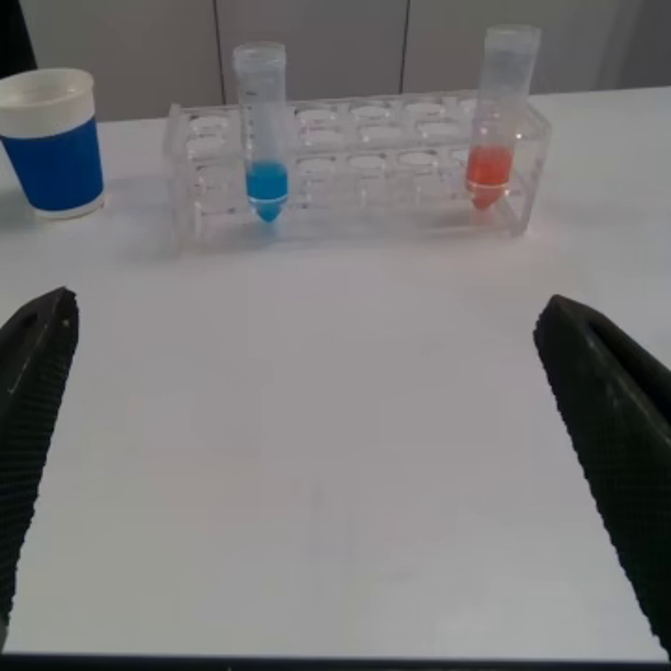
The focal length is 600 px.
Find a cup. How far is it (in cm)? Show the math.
Location: (60, 176)
Endpoints: (34, 72), (49, 216)
Span in pixels = √((49 - 34)² + (216 - 72)²) = 145 px
Actual span ≈ 10.6 cm
Distance from the camera = focal length × actual span / span in pixels = 600 × 10.6 / 145 = 43.9 cm
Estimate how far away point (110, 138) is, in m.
0.572
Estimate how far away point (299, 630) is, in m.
0.222
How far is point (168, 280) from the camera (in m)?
0.395
